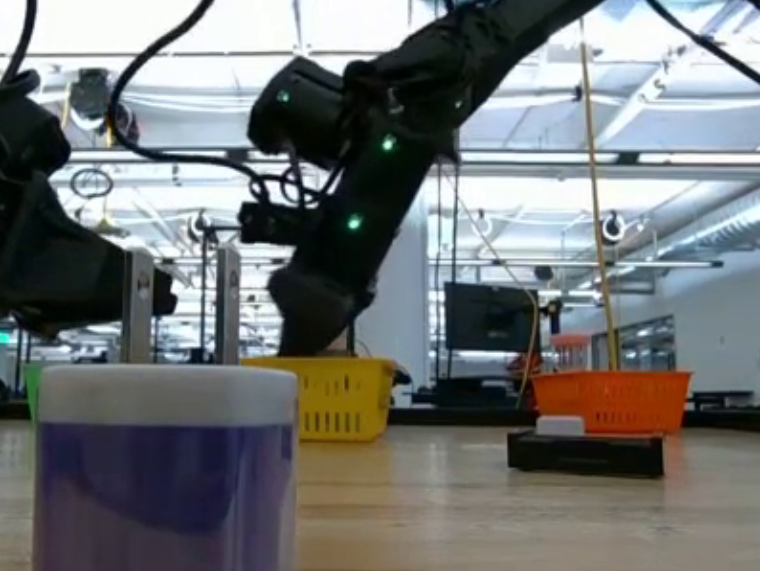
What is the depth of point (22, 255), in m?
0.291
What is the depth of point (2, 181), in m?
0.284
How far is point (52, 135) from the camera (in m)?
0.344
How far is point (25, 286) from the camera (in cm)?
28.6
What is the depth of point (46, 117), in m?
0.325
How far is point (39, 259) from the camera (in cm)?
29.9
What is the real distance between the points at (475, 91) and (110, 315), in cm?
29.9
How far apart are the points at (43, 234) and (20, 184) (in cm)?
2.7
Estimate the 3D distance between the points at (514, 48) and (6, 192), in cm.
34.3
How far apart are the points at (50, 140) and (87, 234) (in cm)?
8.1
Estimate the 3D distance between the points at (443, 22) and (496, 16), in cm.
3.8
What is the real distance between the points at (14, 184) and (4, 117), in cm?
5.9
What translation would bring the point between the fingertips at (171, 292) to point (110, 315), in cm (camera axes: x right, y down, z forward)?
-3.7, 1.2, 1.1
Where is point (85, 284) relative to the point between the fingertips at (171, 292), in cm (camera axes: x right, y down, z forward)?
-3.2, -0.2, -3.5
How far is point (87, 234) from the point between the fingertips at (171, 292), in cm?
5.3
